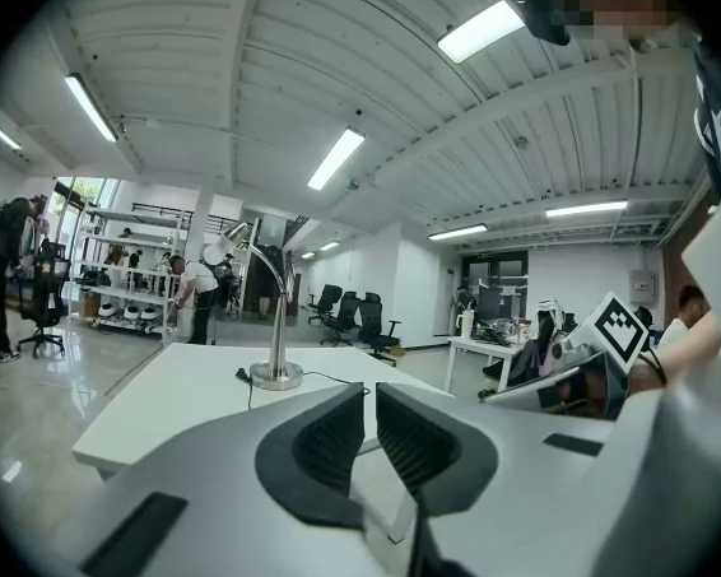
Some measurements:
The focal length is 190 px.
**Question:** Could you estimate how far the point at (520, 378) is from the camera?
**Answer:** Approximately 126 cm.

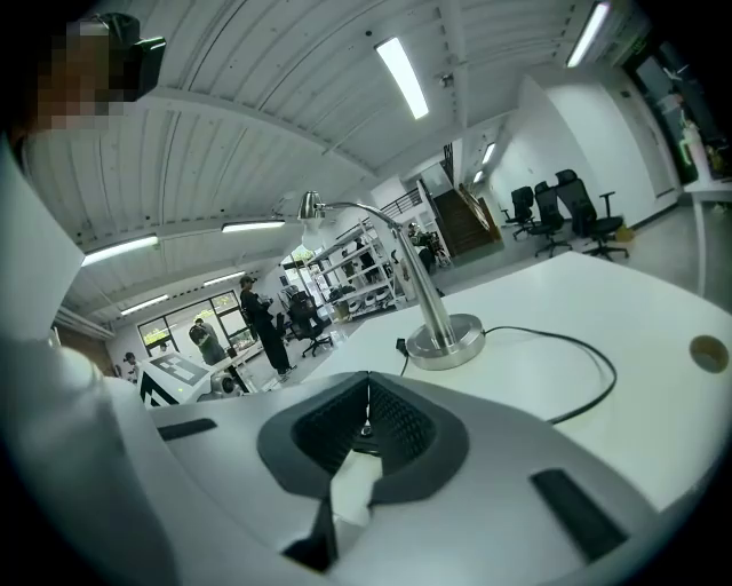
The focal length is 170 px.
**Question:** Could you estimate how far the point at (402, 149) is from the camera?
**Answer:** Approximately 274 cm.

